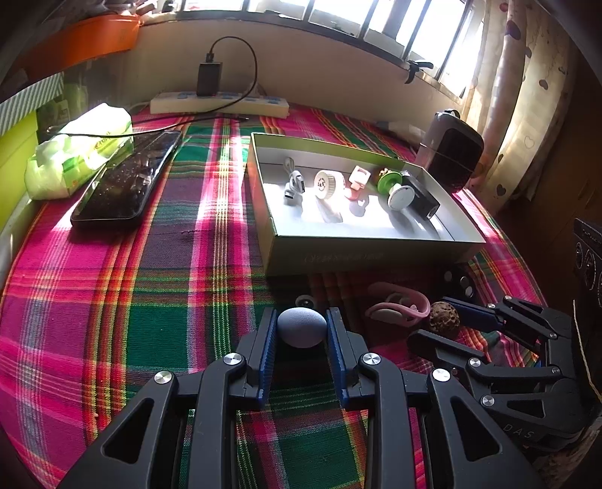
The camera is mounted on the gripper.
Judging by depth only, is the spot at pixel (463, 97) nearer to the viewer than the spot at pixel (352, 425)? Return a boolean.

False

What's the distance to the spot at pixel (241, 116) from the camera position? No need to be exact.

33 cm

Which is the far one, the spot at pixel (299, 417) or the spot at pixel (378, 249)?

The spot at pixel (378, 249)

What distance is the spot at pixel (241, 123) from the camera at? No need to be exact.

31 cm

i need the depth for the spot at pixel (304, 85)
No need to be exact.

44 cm

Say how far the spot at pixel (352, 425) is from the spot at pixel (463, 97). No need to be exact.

89 cm

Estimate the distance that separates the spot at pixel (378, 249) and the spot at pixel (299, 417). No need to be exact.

11 cm

